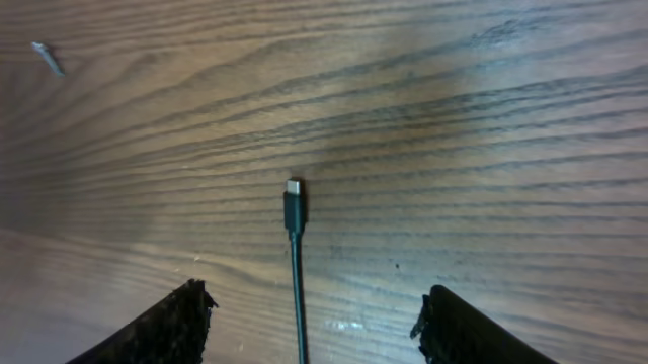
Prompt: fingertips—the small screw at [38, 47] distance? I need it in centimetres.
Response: 23.9

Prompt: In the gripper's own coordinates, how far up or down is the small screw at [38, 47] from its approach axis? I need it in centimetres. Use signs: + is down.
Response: -6.3

